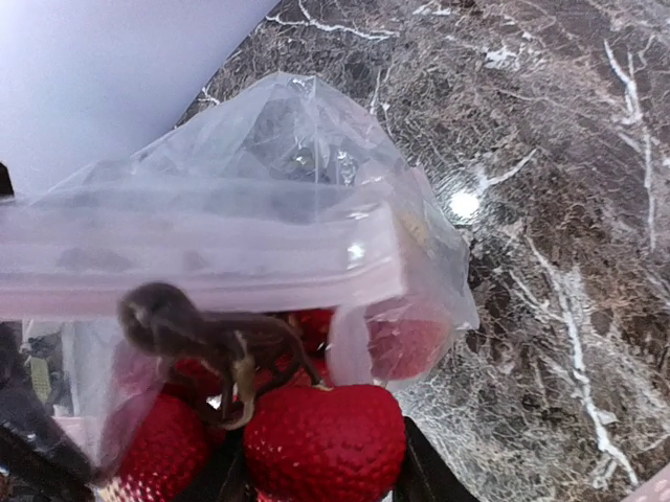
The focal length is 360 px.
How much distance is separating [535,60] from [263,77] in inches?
13.37

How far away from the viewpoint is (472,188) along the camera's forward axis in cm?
24.1

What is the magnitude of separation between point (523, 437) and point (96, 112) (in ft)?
2.410

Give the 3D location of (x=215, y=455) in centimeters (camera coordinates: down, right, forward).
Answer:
(4.8, -2.6, 7.3)

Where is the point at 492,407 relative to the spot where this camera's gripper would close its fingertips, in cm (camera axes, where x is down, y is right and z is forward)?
(4.8, 10.7, 10.4)

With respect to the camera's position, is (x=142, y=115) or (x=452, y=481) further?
(x=142, y=115)

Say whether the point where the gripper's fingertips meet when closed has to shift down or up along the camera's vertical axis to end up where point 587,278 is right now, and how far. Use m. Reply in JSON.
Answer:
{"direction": "up", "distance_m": 0.035}

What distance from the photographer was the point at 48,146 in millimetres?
505

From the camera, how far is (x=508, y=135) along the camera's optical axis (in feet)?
0.760

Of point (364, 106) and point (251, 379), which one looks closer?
point (251, 379)

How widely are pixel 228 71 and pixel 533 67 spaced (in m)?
0.445

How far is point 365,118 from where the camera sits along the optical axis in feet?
1.013

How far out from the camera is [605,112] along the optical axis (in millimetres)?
187

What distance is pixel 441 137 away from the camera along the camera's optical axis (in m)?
0.265

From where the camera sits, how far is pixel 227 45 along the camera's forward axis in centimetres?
54.7

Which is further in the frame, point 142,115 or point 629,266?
point 142,115

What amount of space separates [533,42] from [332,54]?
0.727ft

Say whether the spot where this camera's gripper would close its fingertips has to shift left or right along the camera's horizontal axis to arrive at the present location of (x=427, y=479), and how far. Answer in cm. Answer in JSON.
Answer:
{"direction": "right", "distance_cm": 2.2}

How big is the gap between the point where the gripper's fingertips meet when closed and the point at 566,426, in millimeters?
172

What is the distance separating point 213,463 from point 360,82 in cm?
34.6

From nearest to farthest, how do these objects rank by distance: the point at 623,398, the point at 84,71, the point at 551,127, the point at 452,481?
the point at 452,481 → the point at 623,398 → the point at 551,127 → the point at 84,71

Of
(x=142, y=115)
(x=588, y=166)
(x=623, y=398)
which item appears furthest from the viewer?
(x=142, y=115)

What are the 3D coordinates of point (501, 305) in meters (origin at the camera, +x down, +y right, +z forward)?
(0.035, 0.114, 0.211)

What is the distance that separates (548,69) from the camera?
219 millimetres

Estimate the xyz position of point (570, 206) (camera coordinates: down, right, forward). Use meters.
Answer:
(-0.030, 0.160, 0.196)

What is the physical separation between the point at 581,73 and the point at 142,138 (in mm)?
687

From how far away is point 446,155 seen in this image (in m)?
0.260
